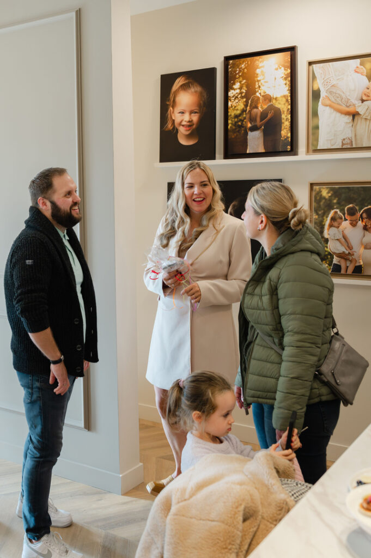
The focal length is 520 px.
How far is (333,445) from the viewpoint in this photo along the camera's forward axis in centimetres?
322

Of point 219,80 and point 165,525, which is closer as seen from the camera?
point 165,525

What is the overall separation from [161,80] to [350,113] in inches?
54.7

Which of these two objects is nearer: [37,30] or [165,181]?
[37,30]

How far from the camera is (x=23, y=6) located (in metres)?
2.93

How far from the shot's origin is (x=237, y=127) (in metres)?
3.39

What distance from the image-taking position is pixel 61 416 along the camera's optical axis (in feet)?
7.38

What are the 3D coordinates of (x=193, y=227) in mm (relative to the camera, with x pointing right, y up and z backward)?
(41, 259, -2594)

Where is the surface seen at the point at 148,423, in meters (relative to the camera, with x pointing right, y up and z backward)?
(-0.29, -1.11, -3.97)

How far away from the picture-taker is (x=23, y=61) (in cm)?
295

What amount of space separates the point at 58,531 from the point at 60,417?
67 cm

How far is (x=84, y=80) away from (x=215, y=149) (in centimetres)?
108

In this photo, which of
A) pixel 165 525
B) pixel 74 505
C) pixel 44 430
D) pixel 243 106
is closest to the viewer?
pixel 165 525

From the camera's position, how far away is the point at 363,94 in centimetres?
295

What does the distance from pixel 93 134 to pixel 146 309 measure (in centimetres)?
156

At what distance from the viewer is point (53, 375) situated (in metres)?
2.14

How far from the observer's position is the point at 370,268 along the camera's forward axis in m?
3.01

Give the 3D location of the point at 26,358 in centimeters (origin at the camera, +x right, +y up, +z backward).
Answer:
(-67, -33, -217)

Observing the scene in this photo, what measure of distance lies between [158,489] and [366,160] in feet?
7.16

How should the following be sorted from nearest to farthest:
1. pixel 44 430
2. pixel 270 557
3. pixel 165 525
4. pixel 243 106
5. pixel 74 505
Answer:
pixel 270 557 → pixel 165 525 → pixel 44 430 → pixel 74 505 → pixel 243 106

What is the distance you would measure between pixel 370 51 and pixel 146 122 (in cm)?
161

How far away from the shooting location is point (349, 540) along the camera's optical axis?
0.90 metres

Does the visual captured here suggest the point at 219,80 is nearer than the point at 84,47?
No
